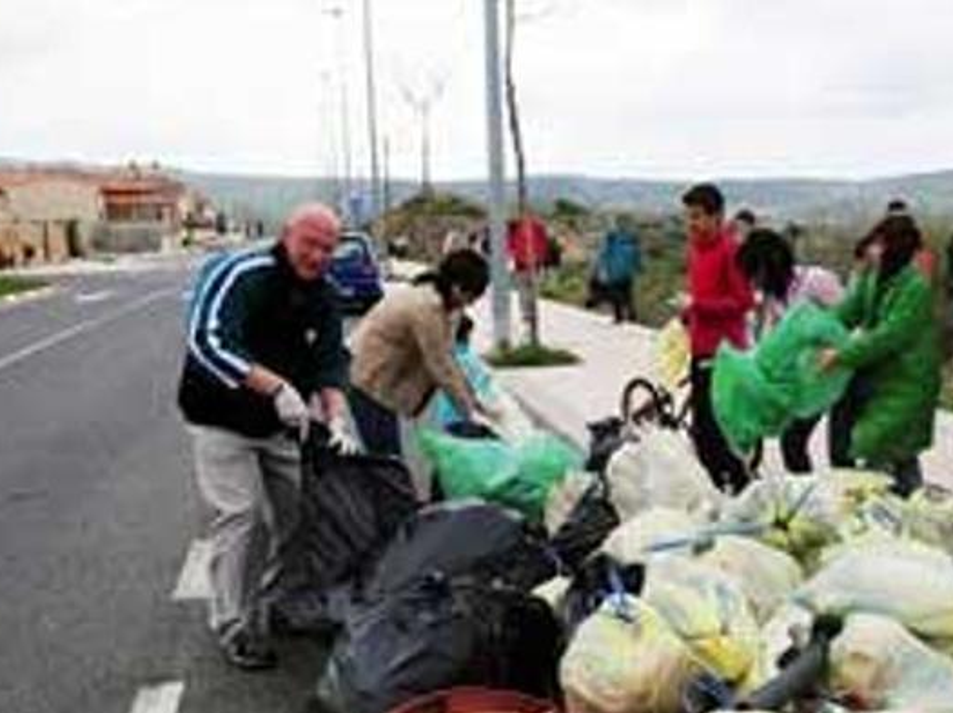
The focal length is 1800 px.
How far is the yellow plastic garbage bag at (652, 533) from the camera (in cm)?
585.9
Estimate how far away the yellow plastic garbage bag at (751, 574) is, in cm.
550.4
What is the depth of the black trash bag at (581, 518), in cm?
679.7
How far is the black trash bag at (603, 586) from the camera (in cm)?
560.2
